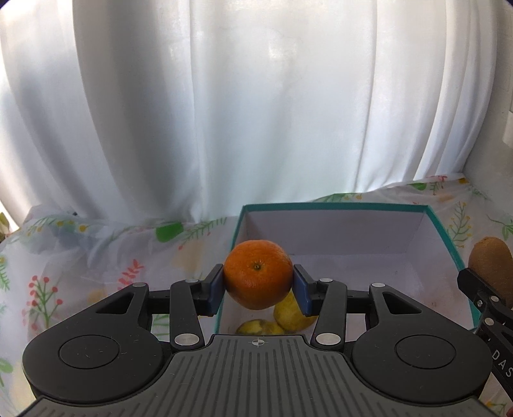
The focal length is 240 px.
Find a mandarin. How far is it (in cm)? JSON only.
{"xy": [258, 274], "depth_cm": 12.6}
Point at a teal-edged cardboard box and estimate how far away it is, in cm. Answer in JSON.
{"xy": [441, 232], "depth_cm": 26.1}
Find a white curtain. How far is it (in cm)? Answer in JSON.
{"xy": [224, 112], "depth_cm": 33.1}
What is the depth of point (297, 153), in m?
0.421
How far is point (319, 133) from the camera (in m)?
0.399
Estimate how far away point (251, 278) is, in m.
0.125
